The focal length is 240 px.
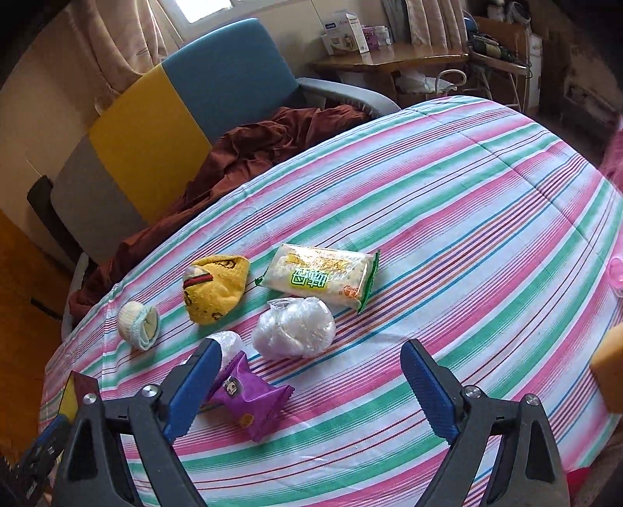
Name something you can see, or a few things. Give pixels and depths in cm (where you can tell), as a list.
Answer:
- purple snack packet (249,401): 15.0 cm
- green-edged cracker packet (319,275): 19.9 cm
- orange sponge (609,370)
- rolled white sock (138,319): 22.7 cm

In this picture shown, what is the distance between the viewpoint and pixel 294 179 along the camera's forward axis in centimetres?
31.2

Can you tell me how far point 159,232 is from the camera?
365 mm

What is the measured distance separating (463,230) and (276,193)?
234 millimetres

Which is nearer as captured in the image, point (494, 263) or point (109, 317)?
point (494, 263)

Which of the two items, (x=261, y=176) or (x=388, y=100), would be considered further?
(x=388, y=100)

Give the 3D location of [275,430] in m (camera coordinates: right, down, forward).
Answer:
(-0.027, 0.125, 0.160)

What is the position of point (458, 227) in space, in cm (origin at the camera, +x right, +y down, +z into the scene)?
(14.4, -4.4, 19.8)

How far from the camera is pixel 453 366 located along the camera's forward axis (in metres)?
0.143

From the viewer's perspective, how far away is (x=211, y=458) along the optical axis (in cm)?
15.7

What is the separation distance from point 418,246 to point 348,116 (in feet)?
1.240

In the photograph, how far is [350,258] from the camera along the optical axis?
0.201m

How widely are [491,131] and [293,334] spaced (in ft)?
1.353

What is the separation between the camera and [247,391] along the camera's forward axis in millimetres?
157

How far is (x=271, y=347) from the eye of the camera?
174 millimetres

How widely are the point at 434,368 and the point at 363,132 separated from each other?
0.357 meters

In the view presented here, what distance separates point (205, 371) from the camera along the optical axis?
0.306 ft

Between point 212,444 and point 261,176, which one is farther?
point 261,176
